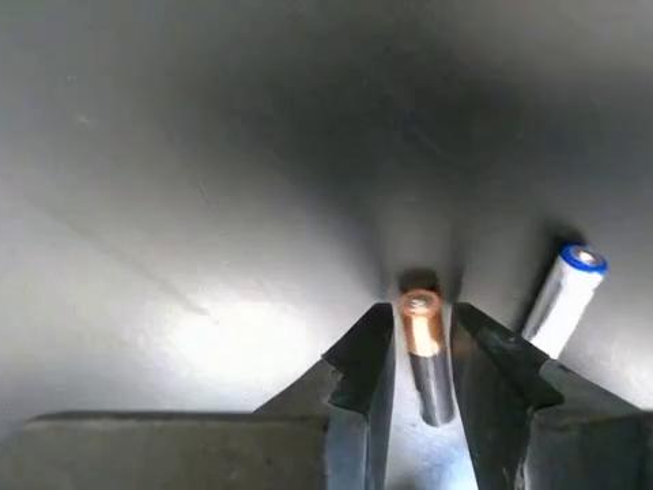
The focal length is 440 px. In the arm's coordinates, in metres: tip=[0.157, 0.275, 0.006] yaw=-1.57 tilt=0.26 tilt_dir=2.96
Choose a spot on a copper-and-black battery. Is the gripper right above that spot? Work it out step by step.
Copper-and-black battery: at (421, 301)
Where the gripper would land: (417, 323)
Offset right in the picture ≈ 0.000 m
Offset up in the picture ≈ 0.007 m
Picture right, in the arm's axes = (cos(yaw), sin(yaw)) = (cos(-1.57), sin(-1.57)) = (0.001, -1.000)
Picture up, in the arm's axes = (-sin(yaw), cos(yaw)) = (1.000, 0.001)
Move = offset right · picture right + offset up · picture up = 0.000 · (0.001, -1.000) + 0.007 · (1.000, 0.001) = (0.007, 0.000) m
Target = tip + move = (0.157, 0.275) + (0.007, 0.000) = (0.164, 0.275) m
Length of the move = √(0.007² + 0.000²) = 0.007 m
Lined up (within 0.02 m)? 0.007 < 0.02, so yes
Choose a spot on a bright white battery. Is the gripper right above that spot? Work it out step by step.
Bright white battery: at (578, 272)
Where the gripper would land: (417, 323)
Offset right in the picture ≈ 0.033 m
Offset up in the picture ≈ 0.020 m
Picture right, in the arm's axes = (cos(yaw), sin(yaw)) = (cos(-1.57), sin(-1.57)) = (0.001, -1.000)
Picture up, in the arm's axes = (-sin(yaw), cos(yaw)) = (1.000, 0.001)
Move = offset right · picture right + offset up · picture up = 0.033 · (0.001, -1.000) + 0.020 · (1.000, 0.001) = (0.020, -0.033) m
Target = tip + move = (0.157, 0.275) + (0.020, -0.033) = (0.177, 0.242) m
Length of the move = √(0.020² + (-0.033)²) = 0.039 m
Lined up (within 0.02 m)? 0.039 ≥ 0.02, so no
